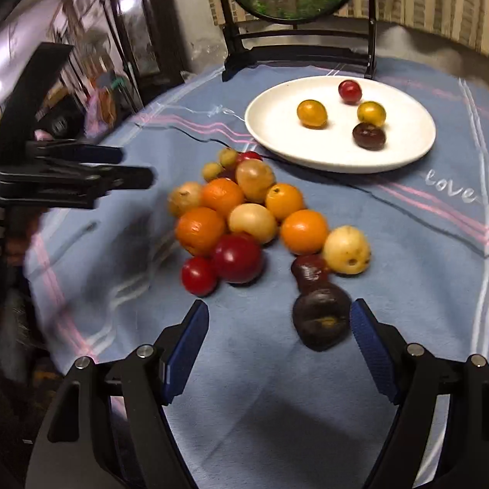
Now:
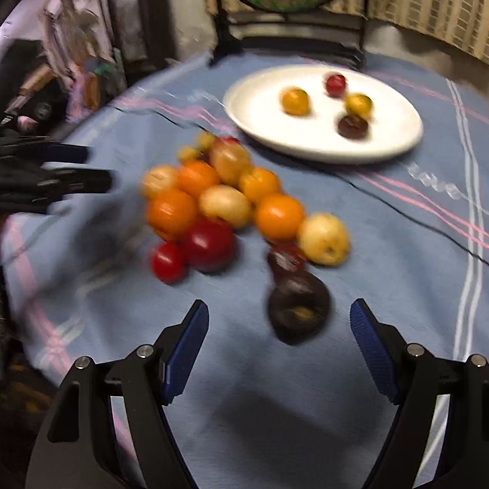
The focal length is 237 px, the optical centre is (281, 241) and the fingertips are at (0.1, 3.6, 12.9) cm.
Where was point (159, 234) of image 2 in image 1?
[187, 249]
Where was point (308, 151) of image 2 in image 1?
[327, 163]
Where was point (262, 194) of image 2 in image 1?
[286, 209]
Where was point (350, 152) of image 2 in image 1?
[367, 162]
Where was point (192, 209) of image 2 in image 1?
[218, 224]
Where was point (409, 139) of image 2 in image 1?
[423, 145]
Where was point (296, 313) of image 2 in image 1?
[321, 322]
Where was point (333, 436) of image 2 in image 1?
[357, 438]
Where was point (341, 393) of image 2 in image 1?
[365, 397]
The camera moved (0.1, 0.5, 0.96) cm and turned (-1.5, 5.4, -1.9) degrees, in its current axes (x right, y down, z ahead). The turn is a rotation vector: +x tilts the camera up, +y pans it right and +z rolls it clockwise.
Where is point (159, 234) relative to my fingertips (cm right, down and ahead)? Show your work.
Same point in image 1: (187, 249)
Lens distortion: too large to triangulate
Estimated depth ≈ 18.1 cm
Right of the camera ≈ -10.2 cm
Down from the camera ≈ -0.6 cm
Offset = (right, down, depth) - fingertips = (-10.2, -0.6, 18.1) - (0.1, 3.6, 12.9) = (-10.3, -4.2, 5.2) cm
Between the fingers? no
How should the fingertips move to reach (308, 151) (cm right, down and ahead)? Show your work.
Same point in image 1: (327, 163)
Lens distortion: small
With the camera's turn undone = (327, 163) rotated by (1.5, -5.4, 1.9) degrees = (307, 158)
Shift in y = 158 - 151 = 7 px, too small to triangulate
Estimated depth ≈ 20.4 cm
Right of the camera ≈ 2.5 cm
Down from the camera ≈ -8.2 cm
Offset = (right, down, depth) - fingertips = (2.5, -8.2, 20.4) - (0.1, 3.6, 12.9) = (2.4, -11.8, 7.5) cm
Between the fingers? no
